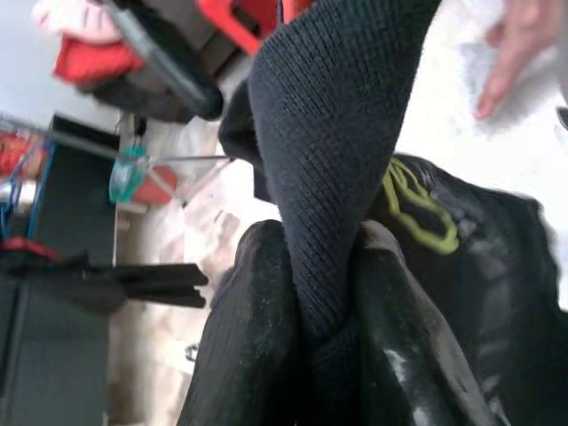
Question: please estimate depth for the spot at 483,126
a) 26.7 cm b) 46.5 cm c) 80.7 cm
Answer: c)

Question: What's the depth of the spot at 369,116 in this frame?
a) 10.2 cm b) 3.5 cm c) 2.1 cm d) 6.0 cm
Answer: d)

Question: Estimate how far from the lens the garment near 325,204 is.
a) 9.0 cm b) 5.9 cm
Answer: b)

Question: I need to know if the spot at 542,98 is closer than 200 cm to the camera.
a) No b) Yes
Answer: b)

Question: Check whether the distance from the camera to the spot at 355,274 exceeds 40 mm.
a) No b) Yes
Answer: b)

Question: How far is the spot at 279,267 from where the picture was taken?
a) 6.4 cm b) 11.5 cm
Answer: a)

